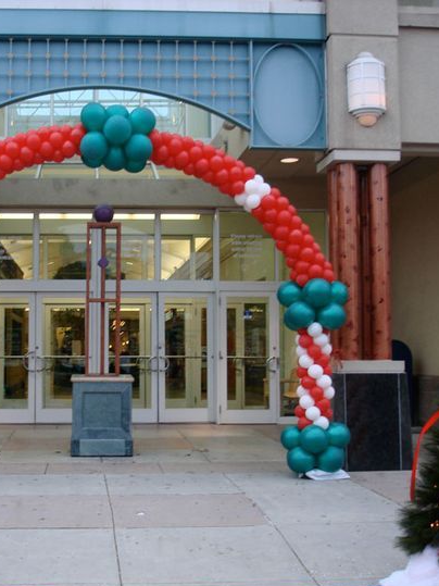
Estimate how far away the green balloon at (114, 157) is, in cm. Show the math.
Edges: (114, 146), (114, 171)
Real span ~ 26.6 cm
Span in pixels = 171 - 146 = 25 px
Focal length ~ 740 px
Distance from the camera = focal length * real span / span in pixels = 740 * 26.6 / 25 = 787.4 cm
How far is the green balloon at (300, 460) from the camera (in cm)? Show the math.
Edges: (286, 460), (315, 460)
Real span ~ 29.5 cm
Span in pixels = 315 - 286 = 29 px
Distance from the camera = focal length * real span / span in pixels = 740 * 29.5 / 29 = 752.8 cm
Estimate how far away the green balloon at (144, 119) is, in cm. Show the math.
Edges: (142, 106), (142, 134)
Real span ~ 29.4 cm
Span in pixels = 134 - 106 = 28 px
Distance from the camera = focal length * real span / span in pixels = 740 * 29.4 / 28 = 777.0 cm
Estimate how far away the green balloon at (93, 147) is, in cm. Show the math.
Edges: (97, 131), (97, 160)
Real span ~ 30.0 cm
Span in pixels = 160 - 131 = 29 px
Distance from the camera = focal length * real span / span in pixels = 740 * 30.0 / 29 = 765.5 cm
